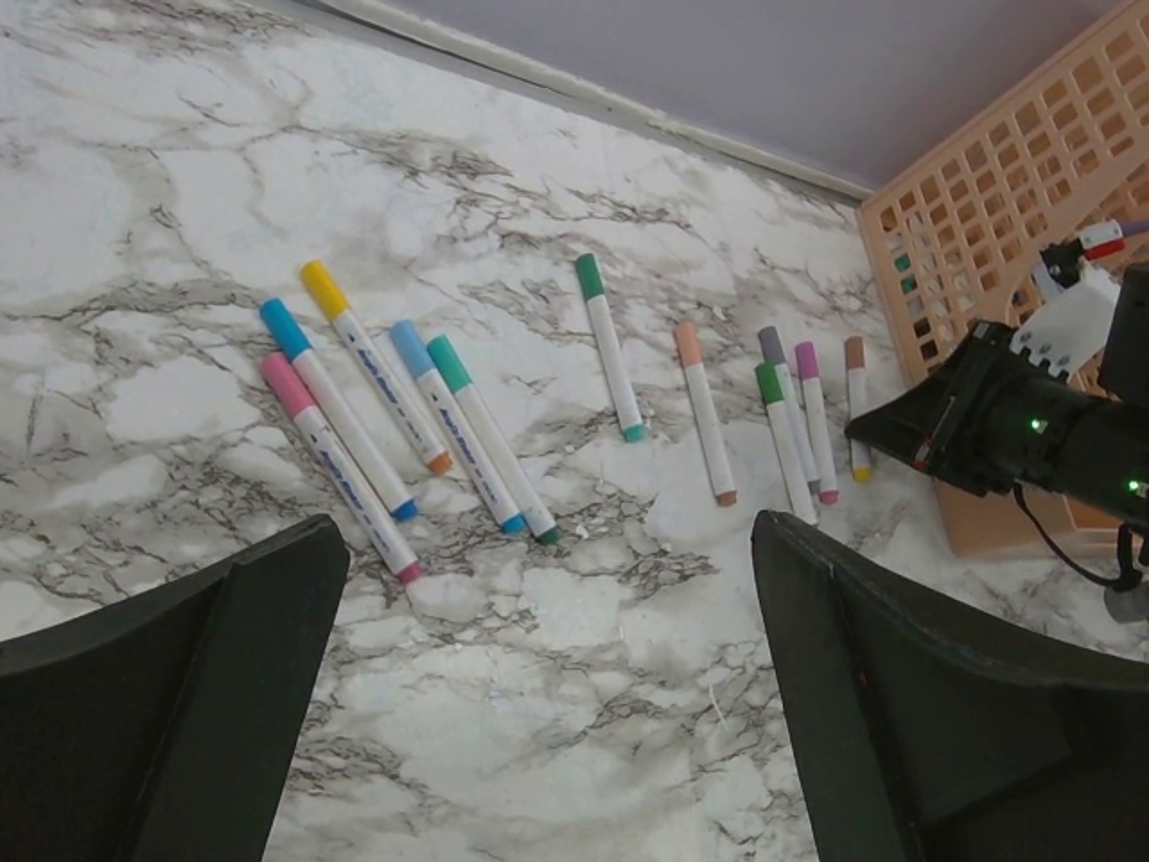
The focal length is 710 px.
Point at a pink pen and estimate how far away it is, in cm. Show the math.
Position in the image: (277, 369)
Edge pixels: (268, 356), (413, 580)
Apparent size = √((413 − 268)² + (580 − 356)²) = 267 px
True size ≈ 12.4 cm
Distance = focal length × true size / apparent size = 710 × 12.4 / 267 = 33.0 cm
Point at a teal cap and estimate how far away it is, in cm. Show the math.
Position in the image: (449, 363)
Edge pixels: (434, 338), (462, 387)
Apparent size = √((462 − 434)² + (387 − 338)²) = 56 px
True size ≈ 3.0 cm
Distance = focal length × true size / apparent size = 710 × 3.0 / 56 = 38.0 cm
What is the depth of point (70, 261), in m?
0.305
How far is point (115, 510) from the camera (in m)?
0.280
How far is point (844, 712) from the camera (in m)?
0.102
